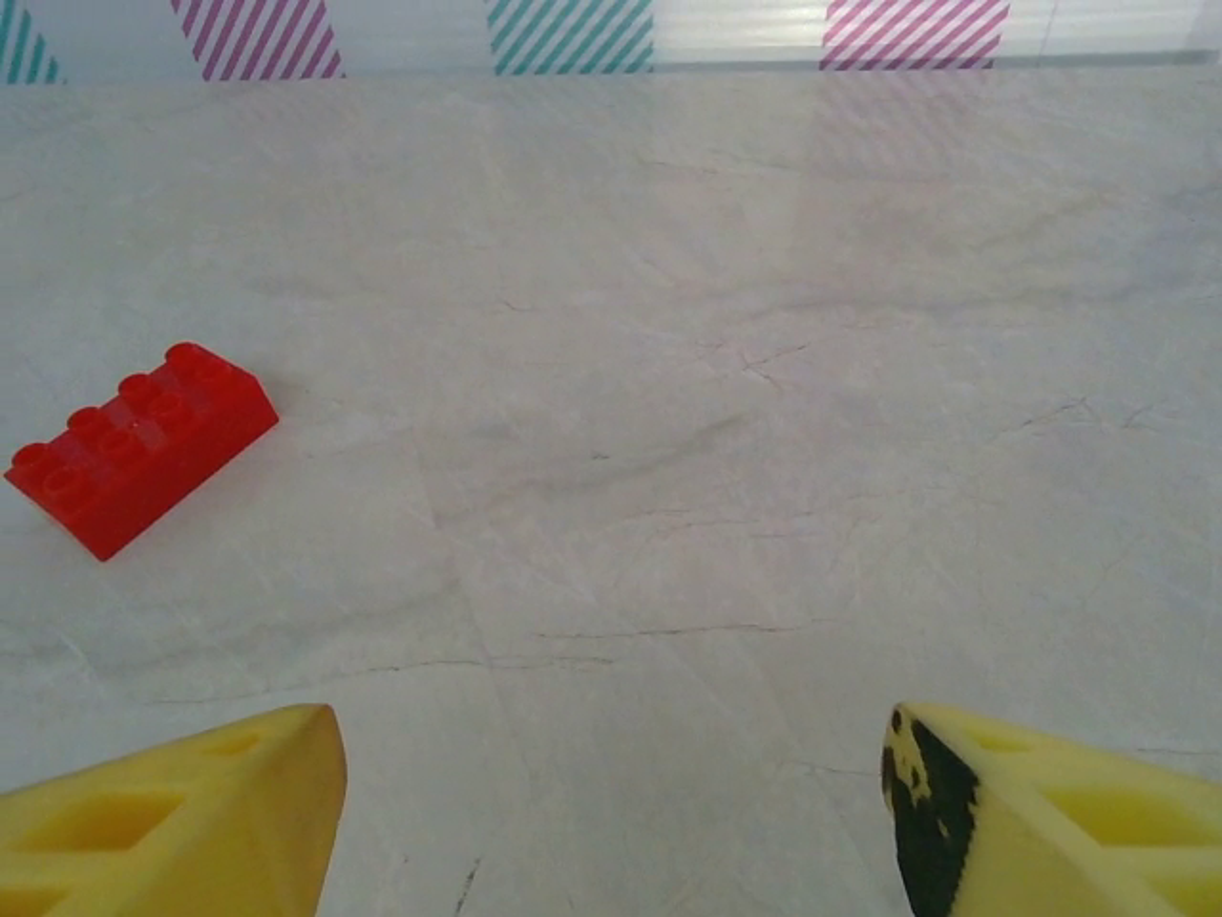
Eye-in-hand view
Looking at the picture, what's the actual width of the red block? -> 3.5 cm.
Report the depth value at the red block. -> 20.5 cm.
